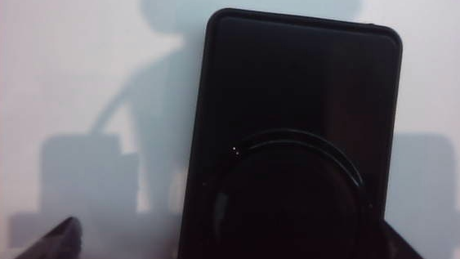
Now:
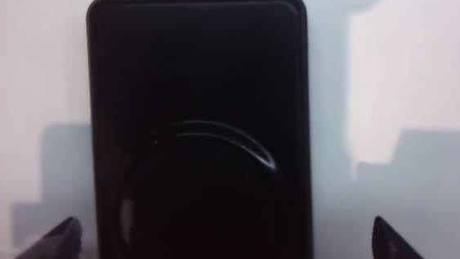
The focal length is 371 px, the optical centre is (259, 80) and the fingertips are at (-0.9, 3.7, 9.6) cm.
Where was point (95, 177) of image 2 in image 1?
[190, 172]
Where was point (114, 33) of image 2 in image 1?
[231, 42]
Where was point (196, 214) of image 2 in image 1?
[284, 214]
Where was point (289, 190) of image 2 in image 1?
[369, 202]
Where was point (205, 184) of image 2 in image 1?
[296, 187]
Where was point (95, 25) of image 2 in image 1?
[214, 33]
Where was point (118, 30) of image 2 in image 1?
[235, 40]
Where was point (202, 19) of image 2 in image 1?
[311, 41]
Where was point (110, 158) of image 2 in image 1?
[211, 155]
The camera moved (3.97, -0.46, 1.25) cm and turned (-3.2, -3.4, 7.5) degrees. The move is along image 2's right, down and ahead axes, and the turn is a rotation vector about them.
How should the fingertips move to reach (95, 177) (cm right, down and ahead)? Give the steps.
Match in image 1: (190, 172)
Lens distortion: small
Corrected for the turn = (190, 172) rotated by (3.2, 3.4, -7.5) degrees = (224, 156)
Parallax in x = 224 - 95 = 129 px
Pixels from centre = 224 - 259 = -35 px
Depth = (focal length × move right - pixels from centre × move ahead) / parallax = (371 × 3.97 - (-35) × 1.25) / 129 = (1472.87 - (-43.75)) / 129 = 1516.62 / 129 = 11.8 cm
Right of the camera = (x - centre x) × depth / focal length = (95 - 259) × 11.8 / 371 = -5.2 cm
Down from the camera = (y - centre y) × depth / focal length = (177 - 80) × 11.8 / 371 = 3.1 cm
Offset = (right, down, depth) - fingertips = (-5.2, 3.1, 11.8) - (-0.9, 3.7, 9.6) = (-4.3, -0.6, 2.2) cm
Between the fingers? no
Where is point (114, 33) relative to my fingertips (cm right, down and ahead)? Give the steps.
Match in image 1: (231, 42)
Lens distortion: small
Corrected for the turn = (231, 42) rotated by (3.2, 3.4, -7.5) degrees = (247, 24)
Parallax in x = 247 - 114 = 133 px
Pixels from centre = 247 - 259 = -12 px
Depth = (focal length × move right - pixels from centre × move ahead) / parallax = (371 × 3.97 - (-12) × 1.25) / 133 = (1472.87 - (-15)) / 133 = 1487.87 / 133 = 11.2 cm
Right of the camera = (x - centre x) × depth / focal length = (114 - 259) × 11.2 / 371 = -4.4 cm
Down from the camera = (y - centre y) × depth / focal length = (33 - 80) × 11.2 / 371 = -1.4 cm
Offset = (right, down, depth) - fingertips = (-4.4, -1.4, 11.2) - (-0.9, 3.7, 9.6) = (-3.5, -5.1, 1.6) cm
Between the fingers? no
